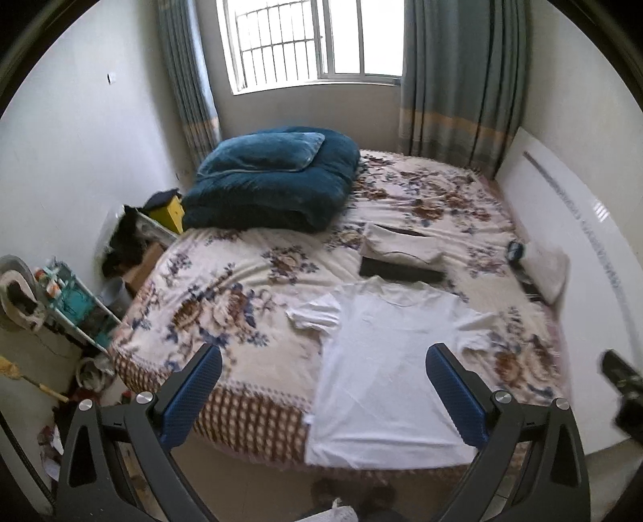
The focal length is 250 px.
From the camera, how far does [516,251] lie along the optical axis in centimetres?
94.2

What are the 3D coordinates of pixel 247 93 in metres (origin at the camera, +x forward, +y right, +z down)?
(1.688, -0.675, -1.586)

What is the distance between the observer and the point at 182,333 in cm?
83.9

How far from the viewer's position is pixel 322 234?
1.14 m

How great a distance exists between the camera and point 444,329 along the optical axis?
81.3 centimetres

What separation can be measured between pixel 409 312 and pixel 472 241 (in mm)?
563

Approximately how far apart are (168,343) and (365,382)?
745 mm

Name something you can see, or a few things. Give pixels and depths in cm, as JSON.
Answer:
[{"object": "white T-shirt", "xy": [386, 361], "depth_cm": 75.7}, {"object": "floral bedspread", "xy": [225, 297], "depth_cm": 93.6}]

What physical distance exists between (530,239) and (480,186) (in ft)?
1.70

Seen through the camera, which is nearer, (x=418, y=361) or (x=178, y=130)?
(x=418, y=361)

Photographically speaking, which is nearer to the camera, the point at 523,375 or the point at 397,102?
the point at 523,375

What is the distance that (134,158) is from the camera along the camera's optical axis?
56.86 inches

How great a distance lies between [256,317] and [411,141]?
1.72m

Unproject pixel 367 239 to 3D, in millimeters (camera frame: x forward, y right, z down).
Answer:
(993, 177, -138)

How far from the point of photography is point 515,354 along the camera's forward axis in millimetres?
714

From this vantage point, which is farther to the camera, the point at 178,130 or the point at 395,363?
the point at 178,130

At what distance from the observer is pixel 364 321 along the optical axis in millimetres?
857

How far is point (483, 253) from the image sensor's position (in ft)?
3.37
